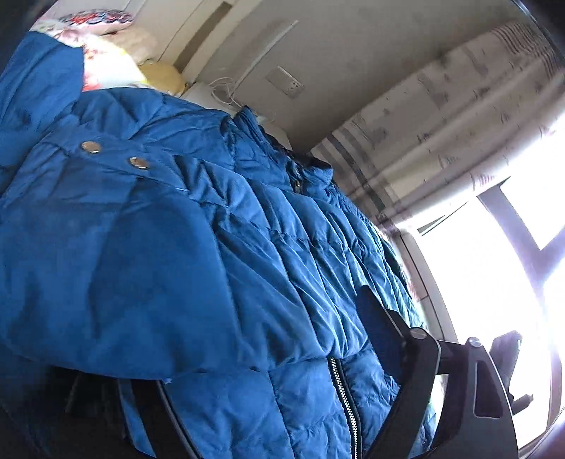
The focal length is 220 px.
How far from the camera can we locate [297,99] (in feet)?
2.856

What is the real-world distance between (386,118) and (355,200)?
368 millimetres

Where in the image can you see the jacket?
(212, 247)

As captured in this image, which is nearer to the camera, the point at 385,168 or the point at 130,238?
the point at 130,238

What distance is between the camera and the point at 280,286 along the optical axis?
0.410 ft

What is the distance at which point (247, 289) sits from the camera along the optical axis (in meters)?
0.111

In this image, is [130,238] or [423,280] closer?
[130,238]

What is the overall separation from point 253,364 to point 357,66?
1.129 meters

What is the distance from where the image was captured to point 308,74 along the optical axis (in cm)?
77.7

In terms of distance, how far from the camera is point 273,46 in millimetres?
648

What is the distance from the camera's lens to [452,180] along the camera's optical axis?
0.459 metres

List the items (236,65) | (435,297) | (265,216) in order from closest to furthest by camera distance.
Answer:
1. (265,216)
2. (435,297)
3. (236,65)

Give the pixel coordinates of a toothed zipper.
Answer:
[346, 399]

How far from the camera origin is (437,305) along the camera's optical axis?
0.468 metres

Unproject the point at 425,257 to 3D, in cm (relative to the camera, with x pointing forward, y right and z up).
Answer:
(54.4, 41.9, -7.2)

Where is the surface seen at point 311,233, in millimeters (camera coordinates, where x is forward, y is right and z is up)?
(201, 25, 0)

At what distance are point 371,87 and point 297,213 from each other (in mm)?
1045

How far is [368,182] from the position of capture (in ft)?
2.441

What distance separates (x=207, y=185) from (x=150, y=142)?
0.061m
